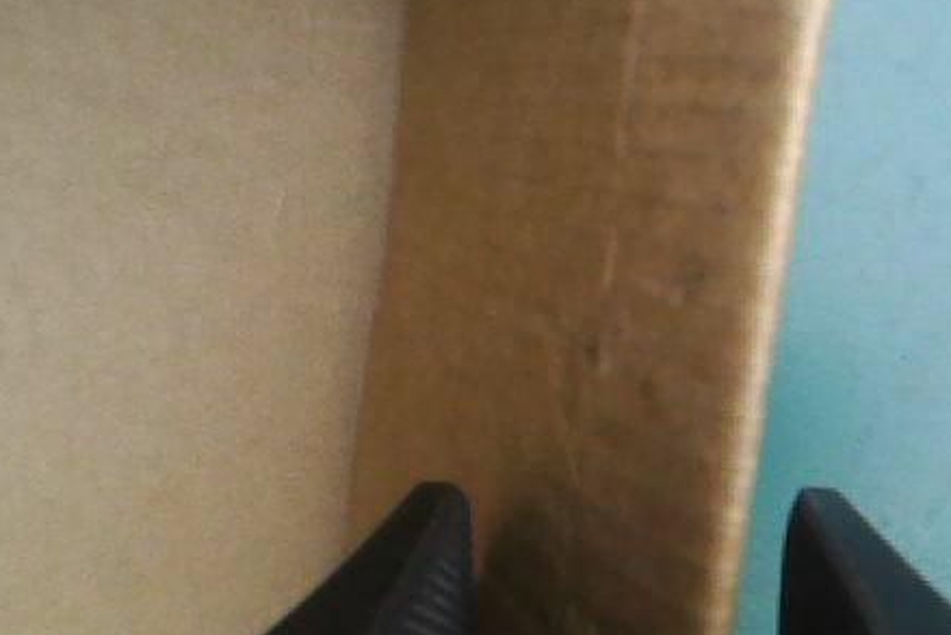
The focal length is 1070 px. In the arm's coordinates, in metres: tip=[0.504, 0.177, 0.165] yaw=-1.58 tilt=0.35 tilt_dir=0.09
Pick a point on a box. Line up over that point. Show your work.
Box: pixel (250, 293)
Spot straight below the gripper: (627, 562)
Offset right in the image: about -0.070 m
Offset up in the image: about 0.027 m
Image right, in the arm's axes = (cos(yaw), sin(yaw)) = (cos(-1.58), sin(-1.58)) = (-0.009, -1.000)
Image up, in the arm's axes = (-sin(yaw), cos(yaw)) = (1.000, -0.009)
Move = offset right * image right + offset up * image up = -0.070 * (-0.009, -1.000) + 0.027 * (1.000, -0.009) = (0.028, 0.070) m
New position = tip + move = (0.504, 0.177) + (0.028, 0.070) = (0.532, 0.247) m
Distance to move = sqrt(0.028^2 + 0.070^2) = 0.075 m
Lined up to begin with (within 0.02 m)? 0.075 >= 0.02, so no
